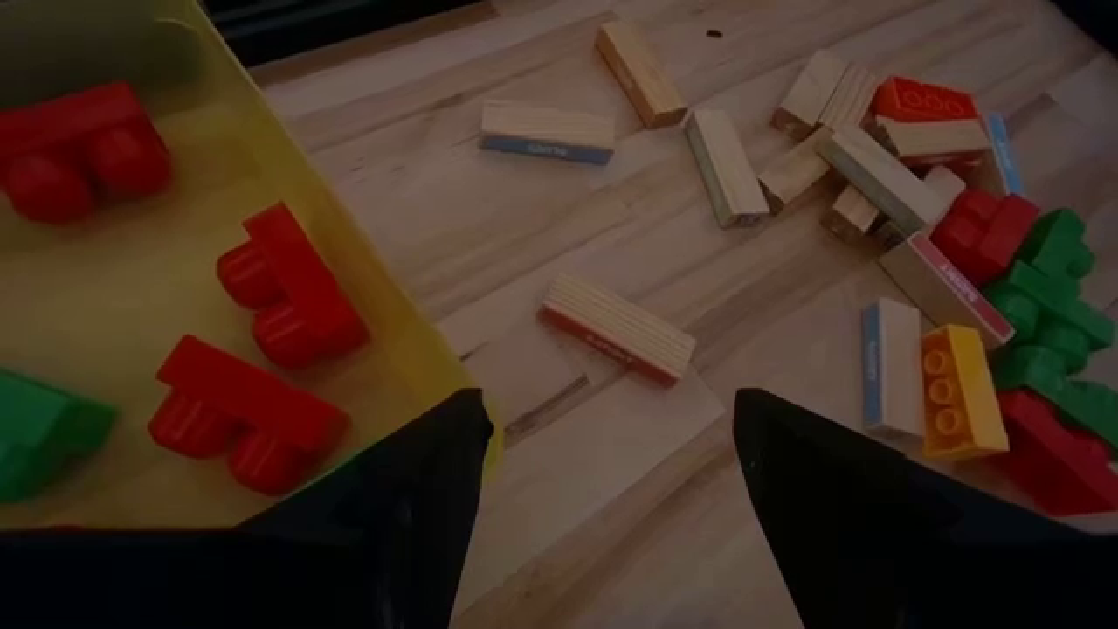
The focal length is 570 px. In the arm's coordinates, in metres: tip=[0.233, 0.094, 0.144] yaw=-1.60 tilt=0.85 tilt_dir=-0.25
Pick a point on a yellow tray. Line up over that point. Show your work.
Yellow tray: at (110, 289)
Where the gripper would land: (501, 520)
Gap right in the picture ≈ -0.175 m
Gap up in the picture ≈ 0.089 m
Picture right, in the arm's axes = (cos(yaw), sin(yaw)) = (cos(-1.60), sin(-1.60)) = (-0.029, -1.000)
Picture up, in the arm's axes = (-sin(yaw), cos(yaw)) = (1.000, -0.029)
Move = gap right * picture right + gap up * picture up = -0.175 * (-0.029, -1.000) + 0.089 * (1.000, -0.029) = (0.094, 0.172) m
Target = tip + move = (0.233, 0.094) + (0.094, 0.172) = (0.327, 0.266) m
Distance to move = sqrt(0.094^2 + 0.172^2) = 0.196 m
Lined up to begin with (within 0.02 m)? 0.196 >= 0.02, so no
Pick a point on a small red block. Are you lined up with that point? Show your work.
Small red block: at (273, 273)
Where the gripper would land: (501, 520)
Gap right in the picture ≈ -0.104 m
Gap up in the picture ≈ 0.090 m
Picture right, in the arm's axes = (cos(yaw), sin(yaw)) = (cos(-1.60), sin(-1.60)) = (-0.029, -1.000)
Picture up, in the arm's axes = (-sin(yaw), cos(yaw)) = (1.000, -0.029)
Move = gap right * picture right + gap up * picture up = -0.104 * (-0.029, -1.000) + 0.090 * (1.000, -0.029) = (0.093, 0.101) m
Target = tip + move = (0.233, 0.094) + (0.093, 0.101) = (0.326, 0.195) m
Distance to move = sqrt(0.093^2 + 0.101^2) = 0.137 m
Lined up (within 0.02 m)? 0.137 >= 0.02, so no
